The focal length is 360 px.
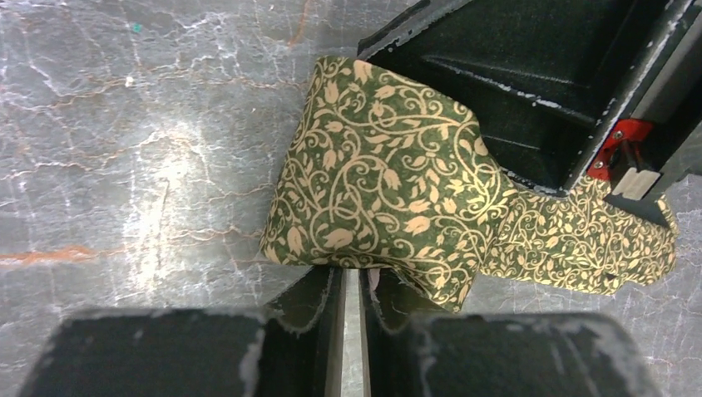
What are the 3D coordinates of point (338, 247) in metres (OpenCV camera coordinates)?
(-0.004, 0.014, 0.102)

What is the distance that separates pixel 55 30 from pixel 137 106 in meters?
0.033

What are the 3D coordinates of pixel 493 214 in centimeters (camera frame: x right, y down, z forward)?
(4.1, 0.5, 10.3)

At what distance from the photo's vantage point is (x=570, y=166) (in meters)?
0.092

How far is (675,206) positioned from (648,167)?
0.168 metres

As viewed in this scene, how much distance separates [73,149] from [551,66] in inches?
6.01

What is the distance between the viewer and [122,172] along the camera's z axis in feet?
0.426

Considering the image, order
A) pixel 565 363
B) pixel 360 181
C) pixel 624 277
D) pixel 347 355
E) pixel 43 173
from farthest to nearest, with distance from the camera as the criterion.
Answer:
pixel 624 277 → pixel 347 355 → pixel 43 173 → pixel 360 181 → pixel 565 363

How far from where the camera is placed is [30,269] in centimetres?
12.6

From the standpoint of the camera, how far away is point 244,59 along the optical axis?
0.136 meters

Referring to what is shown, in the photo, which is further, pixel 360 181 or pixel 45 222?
pixel 45 222

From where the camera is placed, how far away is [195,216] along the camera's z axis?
0.453 feet

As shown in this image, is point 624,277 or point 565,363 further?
point 624,277

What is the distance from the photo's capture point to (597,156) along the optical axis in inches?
3.89

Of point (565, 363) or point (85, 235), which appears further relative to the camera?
point (85, 235)

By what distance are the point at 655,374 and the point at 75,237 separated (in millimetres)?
316

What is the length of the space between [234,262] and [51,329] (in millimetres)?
66

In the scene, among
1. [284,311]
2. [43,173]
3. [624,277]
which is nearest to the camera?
[284,311]

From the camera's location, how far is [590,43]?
84 millimetres

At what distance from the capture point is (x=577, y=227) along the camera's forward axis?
0.168 meters

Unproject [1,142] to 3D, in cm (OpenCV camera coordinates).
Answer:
(-11.6, -1.9, 12.0)

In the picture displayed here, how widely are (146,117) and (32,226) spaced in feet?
0.176

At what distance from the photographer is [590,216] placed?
0.554 ft
